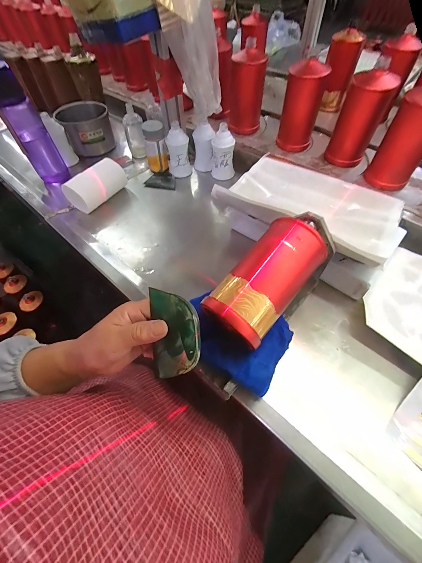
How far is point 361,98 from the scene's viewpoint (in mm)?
493

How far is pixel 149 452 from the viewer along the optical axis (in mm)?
248

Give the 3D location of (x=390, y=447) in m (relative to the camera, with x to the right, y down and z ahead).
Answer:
(0.218, 0.201, 0.293)

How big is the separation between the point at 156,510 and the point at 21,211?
1864mm

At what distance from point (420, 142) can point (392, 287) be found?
1.007 ft

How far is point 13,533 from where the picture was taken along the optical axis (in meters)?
0.131

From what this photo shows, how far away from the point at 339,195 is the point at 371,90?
21.2 centimetres

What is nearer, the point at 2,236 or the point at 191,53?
the point at 191,53

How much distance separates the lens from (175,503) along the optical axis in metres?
0.237

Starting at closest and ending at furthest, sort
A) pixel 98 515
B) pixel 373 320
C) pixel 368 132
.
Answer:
pixel 98 515 < pixel 373 320 < pixel 368 132

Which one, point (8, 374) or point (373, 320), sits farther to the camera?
point (373, 320)

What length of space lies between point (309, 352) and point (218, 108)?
1.677ft

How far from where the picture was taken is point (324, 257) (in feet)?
1.073

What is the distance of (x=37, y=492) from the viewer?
15.2 cm

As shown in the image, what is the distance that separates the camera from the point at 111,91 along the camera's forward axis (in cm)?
89.3

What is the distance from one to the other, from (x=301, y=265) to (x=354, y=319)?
165 mm

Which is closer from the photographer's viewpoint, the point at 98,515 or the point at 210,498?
the point at 98,515

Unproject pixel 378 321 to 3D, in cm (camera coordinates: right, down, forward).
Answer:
(24.8, 6.0, 35.7)

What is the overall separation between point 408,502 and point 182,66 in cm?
79.4

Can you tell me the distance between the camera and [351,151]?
22.55 inches

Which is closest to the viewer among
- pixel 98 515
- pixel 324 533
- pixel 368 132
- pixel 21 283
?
pixel 98 515

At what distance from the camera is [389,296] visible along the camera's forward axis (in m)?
0.379

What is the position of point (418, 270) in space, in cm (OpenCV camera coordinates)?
(36.7, -1.9, 42.6)
